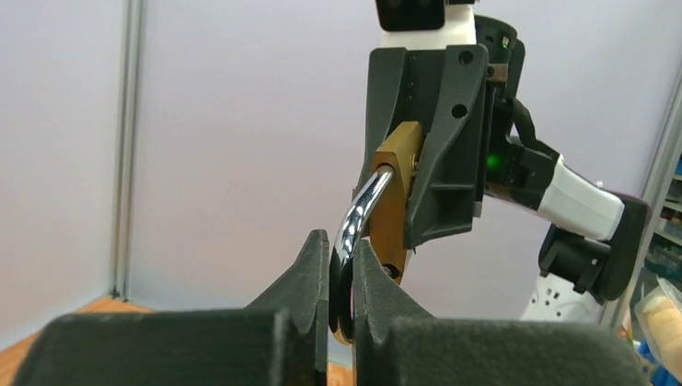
From where the picture was taken, point column 130, row 301 is about 93 cm away.
The distance between the lens and point column 68, row 349 is 3 cm.
Given point column 456, row 333 and point column 177, row 263, the farther one from the lens is point column 177, row 263.
The camera sees point column 37, row 28 at a depth of 63 cm.
The scene depth at point column 663, row 303 is 70 cm.
Point column 78, row 112 has a depth from the camera of 73 cm.
